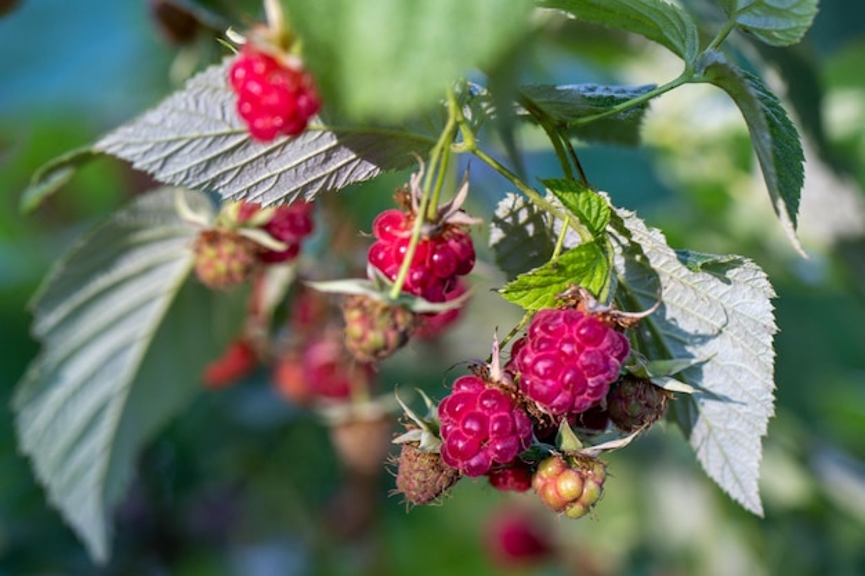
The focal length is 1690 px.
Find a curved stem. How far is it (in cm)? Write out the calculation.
Location: (634, 100)
Endpoints: (574, 125), (691, 76)
Size in pixels = √((691 − 574)² + (125 − 76)²) = 127 px
Physical size ≈ 1.9 cm
Depth = focal length × physical size ÷ size in pixels = 1690 × 1.9 ÷ 127 = 25.3 cm
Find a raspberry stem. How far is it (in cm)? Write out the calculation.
Location: (429, 194)
Endpoints: (395, 299), (451, 91)
Size in pixels = √((451 − 395)² + (299 − 91)²) = 215 px
Physical size ≈ 3.2 cm
Depth = focal length × physical size ÷ size in pixels = 1690 × 3.2 ÷ 215 = 25.2 cm
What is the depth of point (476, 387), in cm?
25.7
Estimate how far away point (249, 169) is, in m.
0.271
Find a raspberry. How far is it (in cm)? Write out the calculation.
Location: (567, 361)
Endpoints: (509, 370), (629, 346)
Size in pixels = √((629 − 509)² + (370 − 346)²) = 122 px
Physical size ≈ 1.8 cm
Depth = focal length × physical size ÷ size in pixels = 1690 × 1.8 ÷ 122 = 24.9 cm
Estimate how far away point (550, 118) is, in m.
0.261
